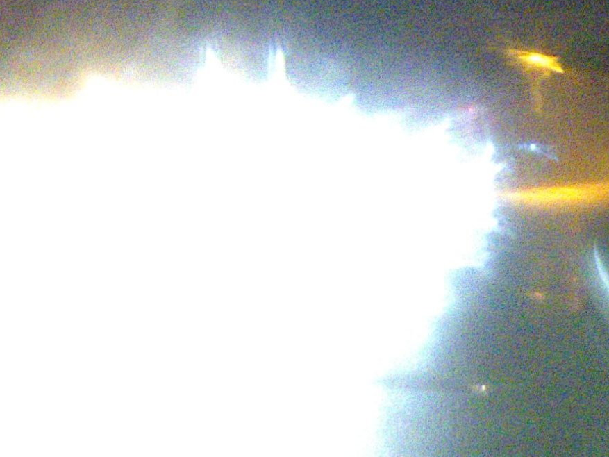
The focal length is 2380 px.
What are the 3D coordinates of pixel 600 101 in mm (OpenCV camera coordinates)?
(3216, -1368, 25756)

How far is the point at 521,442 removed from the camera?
41.0 feet

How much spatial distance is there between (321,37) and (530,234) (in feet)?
175

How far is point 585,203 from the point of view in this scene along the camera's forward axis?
25.8 metres

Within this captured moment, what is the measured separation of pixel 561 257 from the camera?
1010 inches

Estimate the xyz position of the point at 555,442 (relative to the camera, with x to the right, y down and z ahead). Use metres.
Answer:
(1.31, 1.11, 12.42)

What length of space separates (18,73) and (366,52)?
11.5m

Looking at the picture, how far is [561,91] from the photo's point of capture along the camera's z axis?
2570 centimetres

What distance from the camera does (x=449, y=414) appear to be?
13770 mm

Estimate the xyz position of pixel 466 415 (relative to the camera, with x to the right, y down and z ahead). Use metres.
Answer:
(0.93, 1.06, 13.63)

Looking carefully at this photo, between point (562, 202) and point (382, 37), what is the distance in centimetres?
5286

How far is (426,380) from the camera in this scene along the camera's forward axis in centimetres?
1578

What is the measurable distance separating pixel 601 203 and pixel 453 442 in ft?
45.0

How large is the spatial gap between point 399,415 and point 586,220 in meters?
12.4

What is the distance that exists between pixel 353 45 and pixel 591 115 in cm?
5162

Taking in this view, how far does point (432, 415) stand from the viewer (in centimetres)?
1376

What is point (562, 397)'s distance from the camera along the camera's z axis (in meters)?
14.6

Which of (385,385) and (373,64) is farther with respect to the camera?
(373,64)

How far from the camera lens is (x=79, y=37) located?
7557 cm
